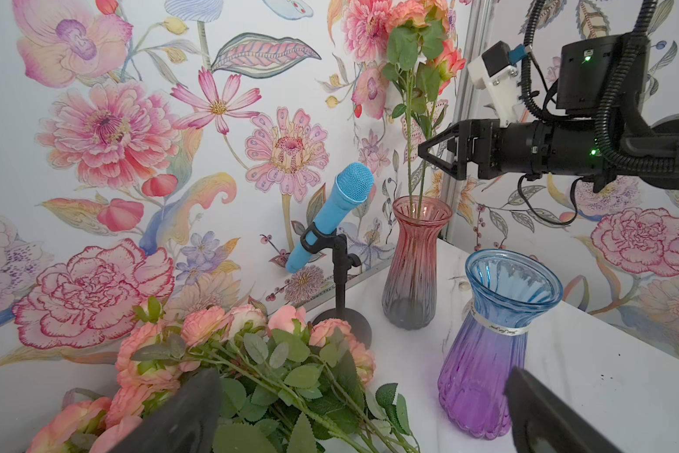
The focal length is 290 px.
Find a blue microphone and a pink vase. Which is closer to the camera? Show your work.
Blue microphone: pixel (352, 182), depth ≈ 37.4 cm
Pink vase: pixel (410, 281), depth ≈ 51.0 cm
Comparison: 37.4 < 51.0
Answer: blue microphone
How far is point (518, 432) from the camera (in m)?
0.090
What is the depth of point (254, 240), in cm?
48.9
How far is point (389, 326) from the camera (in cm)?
54.9
